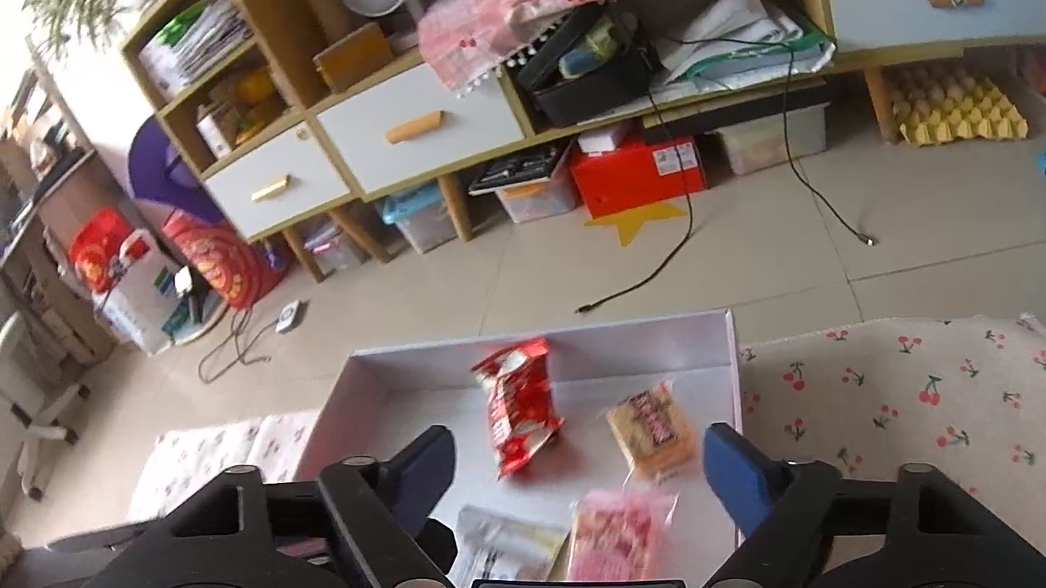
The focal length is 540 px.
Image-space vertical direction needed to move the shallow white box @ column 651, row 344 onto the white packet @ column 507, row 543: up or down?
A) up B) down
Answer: B)
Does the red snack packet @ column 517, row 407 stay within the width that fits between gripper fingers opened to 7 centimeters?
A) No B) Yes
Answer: B)
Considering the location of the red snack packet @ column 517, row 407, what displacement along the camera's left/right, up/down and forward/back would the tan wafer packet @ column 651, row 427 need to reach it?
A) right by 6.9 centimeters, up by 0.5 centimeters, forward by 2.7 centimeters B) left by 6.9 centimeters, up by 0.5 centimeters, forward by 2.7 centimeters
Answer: B)
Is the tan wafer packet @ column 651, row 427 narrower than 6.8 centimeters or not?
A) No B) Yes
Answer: B)
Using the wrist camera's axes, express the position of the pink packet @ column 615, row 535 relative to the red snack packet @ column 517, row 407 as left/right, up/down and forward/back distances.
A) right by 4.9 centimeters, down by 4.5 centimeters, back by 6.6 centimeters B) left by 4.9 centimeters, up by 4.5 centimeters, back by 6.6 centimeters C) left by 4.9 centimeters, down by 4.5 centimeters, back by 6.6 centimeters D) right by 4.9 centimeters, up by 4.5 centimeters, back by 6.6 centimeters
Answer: A)
